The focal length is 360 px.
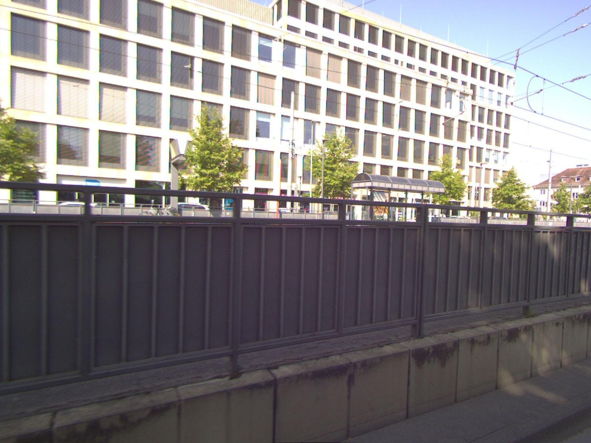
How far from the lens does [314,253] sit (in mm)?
2254

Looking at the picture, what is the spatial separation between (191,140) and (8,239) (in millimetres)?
27538

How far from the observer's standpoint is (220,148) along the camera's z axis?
26.5 metres

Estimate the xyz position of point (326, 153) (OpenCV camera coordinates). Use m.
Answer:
(2.83, -5.93, 32.80)

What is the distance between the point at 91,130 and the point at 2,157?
28.8 ft

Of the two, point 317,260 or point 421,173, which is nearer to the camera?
point 317,260

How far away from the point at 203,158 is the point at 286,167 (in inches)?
300

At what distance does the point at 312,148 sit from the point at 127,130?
15896mm

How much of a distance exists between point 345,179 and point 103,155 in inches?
800

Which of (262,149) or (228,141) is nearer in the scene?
(228,141)

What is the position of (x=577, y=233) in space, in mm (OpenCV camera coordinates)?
(19407, 758, 23866)

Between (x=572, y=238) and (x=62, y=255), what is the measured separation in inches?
1116

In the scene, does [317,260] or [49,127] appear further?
[49,127]

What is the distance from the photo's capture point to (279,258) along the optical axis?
2139mm

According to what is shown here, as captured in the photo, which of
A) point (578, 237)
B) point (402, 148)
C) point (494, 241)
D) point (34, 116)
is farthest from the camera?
point (402, 148)

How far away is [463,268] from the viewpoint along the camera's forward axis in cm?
295

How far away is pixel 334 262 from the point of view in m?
2.30

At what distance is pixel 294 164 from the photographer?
39.1 metres

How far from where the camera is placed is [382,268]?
8.21 ft

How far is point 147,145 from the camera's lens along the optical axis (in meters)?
32.7

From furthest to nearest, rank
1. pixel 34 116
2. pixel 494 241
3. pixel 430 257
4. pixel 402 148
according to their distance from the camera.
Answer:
pixel 402 148
pixel 34 116
pixel 494 241
pixel 430 257

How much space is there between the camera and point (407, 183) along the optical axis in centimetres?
2012

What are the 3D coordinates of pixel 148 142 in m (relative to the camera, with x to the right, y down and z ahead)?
(-14.42, -7.52, 36.92)
